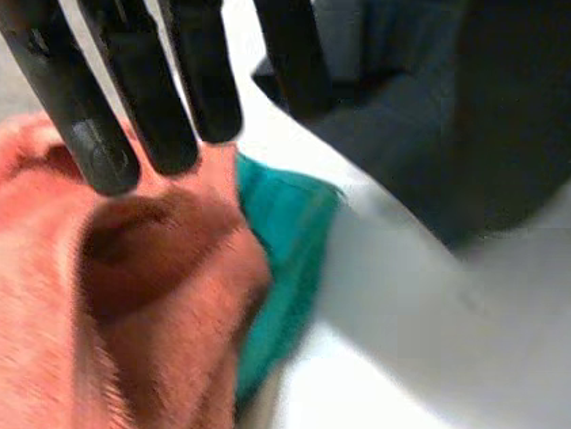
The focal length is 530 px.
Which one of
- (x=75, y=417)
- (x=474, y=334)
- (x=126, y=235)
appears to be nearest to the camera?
(x=75, y=417)

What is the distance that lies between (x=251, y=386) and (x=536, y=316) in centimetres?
10.4

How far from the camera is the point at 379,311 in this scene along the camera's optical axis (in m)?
0.190

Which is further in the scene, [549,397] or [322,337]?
[322,337]

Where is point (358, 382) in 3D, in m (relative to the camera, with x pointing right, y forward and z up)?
(0.025, 0.180, -0.056)

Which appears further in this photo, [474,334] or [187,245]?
[187,245]

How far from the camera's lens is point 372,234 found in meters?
0.212

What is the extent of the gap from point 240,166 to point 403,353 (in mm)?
155

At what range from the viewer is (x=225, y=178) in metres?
0.282

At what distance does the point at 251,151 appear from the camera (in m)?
0.333

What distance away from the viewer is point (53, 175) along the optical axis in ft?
0.745

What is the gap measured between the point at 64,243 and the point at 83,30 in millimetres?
500

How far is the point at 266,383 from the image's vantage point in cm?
20.2

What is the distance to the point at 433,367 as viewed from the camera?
163mm

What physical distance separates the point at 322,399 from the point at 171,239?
0.081 metres

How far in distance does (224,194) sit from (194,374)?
122 mm

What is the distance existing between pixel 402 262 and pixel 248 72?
0.264 m

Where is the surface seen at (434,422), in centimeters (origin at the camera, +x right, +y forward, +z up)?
(4.3, 15.4, -6.0)

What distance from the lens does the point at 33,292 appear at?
0.456ft

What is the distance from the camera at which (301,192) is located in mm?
251

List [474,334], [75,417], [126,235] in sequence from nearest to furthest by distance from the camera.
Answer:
[75,417]
[474,334]
[126,235]

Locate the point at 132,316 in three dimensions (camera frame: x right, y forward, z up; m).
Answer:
(-0.051, 0.174, -0.034)
